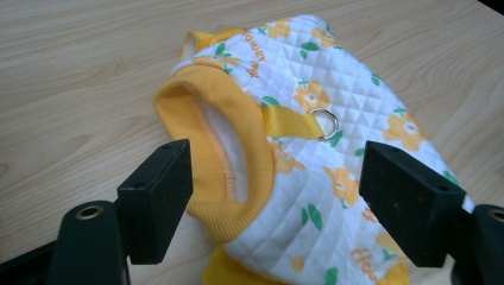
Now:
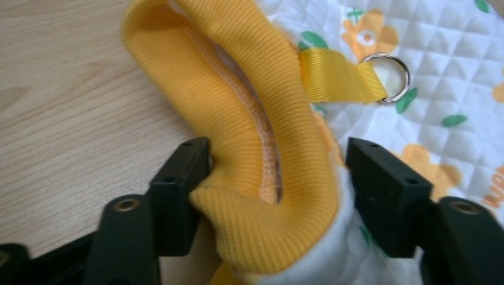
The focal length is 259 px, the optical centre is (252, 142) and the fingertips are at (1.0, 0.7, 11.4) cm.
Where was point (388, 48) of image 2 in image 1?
[324, 104]
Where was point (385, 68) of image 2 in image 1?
[323, 117]
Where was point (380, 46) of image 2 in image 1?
[320, 103]
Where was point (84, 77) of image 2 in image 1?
[126, 127]
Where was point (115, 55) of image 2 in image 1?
[146, 111]
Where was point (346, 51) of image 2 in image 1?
[296, 106]
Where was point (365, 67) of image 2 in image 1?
[310, 116]
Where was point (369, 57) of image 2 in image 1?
[312, 110]
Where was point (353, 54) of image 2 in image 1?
[302, 107]
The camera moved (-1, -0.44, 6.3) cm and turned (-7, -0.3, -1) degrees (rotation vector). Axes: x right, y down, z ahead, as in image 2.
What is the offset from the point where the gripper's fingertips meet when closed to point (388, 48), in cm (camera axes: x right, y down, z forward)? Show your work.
Same point in image 1: (324, 104)
Lens distortion: small
With the camera's turn undone = (324, 104) rotated by (7, 0.3, 1) degrees = (328, 72)
Shift in x = 328 - 388 = -60 px
Pixels from centre = 328 - 252 = 76 px
Depth = (focal length · move right - pixels from centre · move ahead) / shift = (259 · (-1) - 76 · 6.3) / (-60) = (-259 - 478.8) / (-60) = -737.8 / (-60) = 12.3 cm
Right of the camera = (x - centre x) · depth / focal length = (388 - 252) · 12.3 / 259 = 6.5 cm
Down from the camera = (y - centre y) · depth / focal length = (48 - 142) · 12.3 / 259 = -4.5 cm
From the fingertips = (right, down, depth) - fingertips = (6.5, -4.5, 12.3) - (1.0, 0.7, 11.4) = (5.5, -5.2, 0.9) cm
Between the fingers? no
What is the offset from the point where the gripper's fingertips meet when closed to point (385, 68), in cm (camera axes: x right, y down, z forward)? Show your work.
Same point in image 1: (323, 117)
Lens distortion: small
With the camera's turn undone = (323, 117) rotated by (7, 0.3, 1) degrees = (327, 86)
Shift in x = 327 - 385 = -58 px
Pixels from centre = 327 - 252 = 75 px
Depth = (focal length · move right - pixels from centre · move ahead) / shift = (259 · (-1) - 75 · 6.3) / (-58) = (-259 - 472.5) / (-58) = -731.5 / (-58) = 12.6 cm
Right of the camera ≈ 6.6 cm
Down from the camera ≈ -3.7 cm
From the fingertips = (right, down, depth) - fingertips = (6.6, -3.7, 12.6) - (1.0, 0.7, 11.4) = (5.6, -4.4, 1.2) cm
Between the fingers? no
